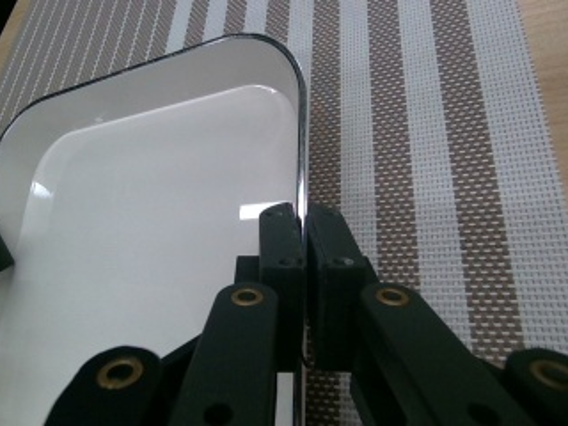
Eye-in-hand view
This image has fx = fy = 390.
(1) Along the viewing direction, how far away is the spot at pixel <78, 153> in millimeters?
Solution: about 179 millimetres
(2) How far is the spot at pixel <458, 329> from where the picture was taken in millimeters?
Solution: about 102 millimetres
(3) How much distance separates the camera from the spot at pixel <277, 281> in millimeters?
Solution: about 74 millimetres
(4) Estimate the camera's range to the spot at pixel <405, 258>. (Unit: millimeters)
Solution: about 113 millimetres
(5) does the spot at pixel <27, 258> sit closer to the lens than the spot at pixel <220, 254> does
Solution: no
